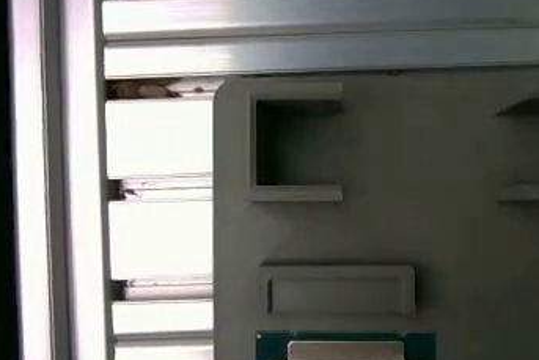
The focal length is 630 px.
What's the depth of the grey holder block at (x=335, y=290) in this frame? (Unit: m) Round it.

Approx. 0.23 m.

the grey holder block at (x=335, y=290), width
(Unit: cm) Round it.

Approx. 2 cm.

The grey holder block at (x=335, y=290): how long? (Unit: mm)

Approx. 56 mm.

